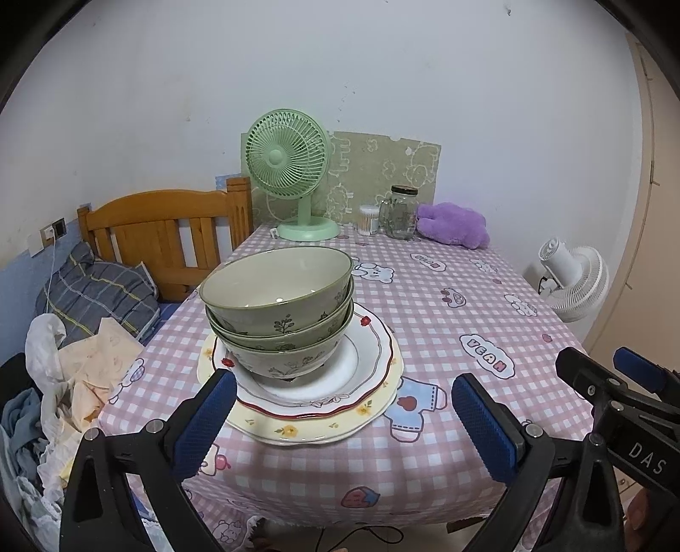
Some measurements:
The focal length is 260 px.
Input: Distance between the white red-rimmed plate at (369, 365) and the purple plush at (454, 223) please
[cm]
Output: 57.4 centimeters.
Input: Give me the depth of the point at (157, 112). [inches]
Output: 21.9 inches.
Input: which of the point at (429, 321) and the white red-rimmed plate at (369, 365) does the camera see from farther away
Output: The point at (429, 321).
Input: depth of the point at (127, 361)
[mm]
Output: 458 millimeters.
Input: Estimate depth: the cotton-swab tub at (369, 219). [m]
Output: 0.662 meters.
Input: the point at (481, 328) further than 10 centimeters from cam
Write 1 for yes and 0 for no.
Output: 1
